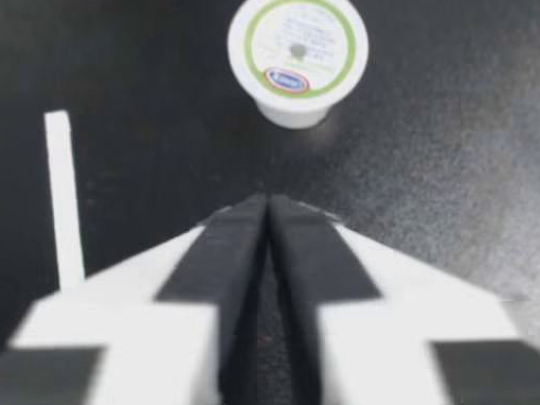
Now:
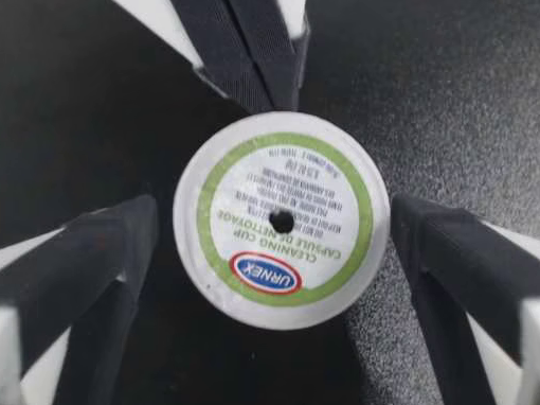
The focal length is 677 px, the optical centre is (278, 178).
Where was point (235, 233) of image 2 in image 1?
[268, 57]
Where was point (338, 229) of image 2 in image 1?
[333, 55]
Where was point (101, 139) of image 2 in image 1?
[169, 15]
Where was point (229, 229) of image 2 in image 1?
[264, 54]
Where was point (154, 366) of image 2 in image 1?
[205, 164]
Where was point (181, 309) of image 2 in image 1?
[224, 127]
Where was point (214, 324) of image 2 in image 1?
[246, 138]
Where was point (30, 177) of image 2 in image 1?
[120, 39]
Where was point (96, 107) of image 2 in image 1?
out of view
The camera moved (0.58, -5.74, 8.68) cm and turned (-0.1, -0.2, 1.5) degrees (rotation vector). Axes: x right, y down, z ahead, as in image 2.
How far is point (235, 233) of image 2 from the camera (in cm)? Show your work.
Same point in image 1: (268, 57)
Lens distortion: small
Without the rotation = (268, 57) rotated by (0.1, 0.2, -1.5) degrees = (267, 56)
Parallax in y = 56 - 233 = -177 px
Pixels from centre = 56 - 178 = -122 px
Depth = (focal length * move down - pixels from centre * move ahead) / parallax = (677 * (-5.74) - (-122) * 8.68) / (-177) = (-3885.98 - (-1058.96)) / (-177) = -2827.02 / (-177) = 16.0 cm
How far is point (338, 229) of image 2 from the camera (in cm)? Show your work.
Same point in image 1: (333, 55)
Lens distortion: small
Without the rotation = (333, 55) rotated by (0.1, 0.2, -1.5) degrees = (332, 52)
Parallax in y = 52 - 229 = -177 px
Pixels from centre = 52 - 178 = -126 px
Depth = (focal length * move down - pixels from centre * move ahead) / parallax = (677 * (-5.74) - (-126) * 8.68) / (-177) = (-3885.98 - (-1093.68)) / (-177) = -2792.3 / (-177) = 15.8 cm
